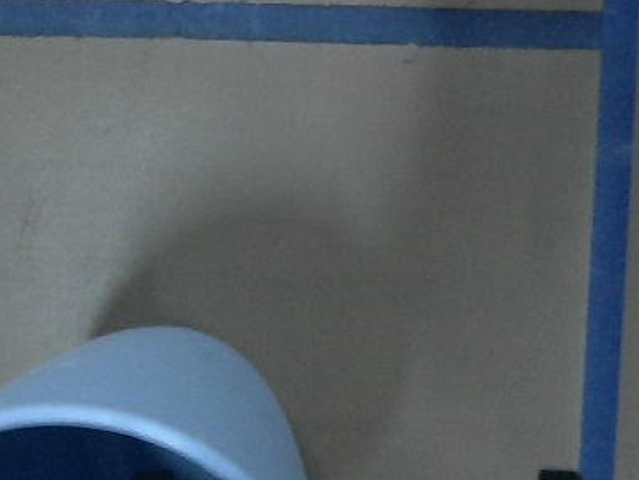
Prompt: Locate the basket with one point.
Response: no basket visible

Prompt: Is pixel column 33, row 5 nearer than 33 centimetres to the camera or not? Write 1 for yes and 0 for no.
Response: 1

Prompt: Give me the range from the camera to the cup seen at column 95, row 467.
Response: ~21.1 centimetres

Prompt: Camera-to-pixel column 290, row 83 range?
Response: ~20.6 centimetres

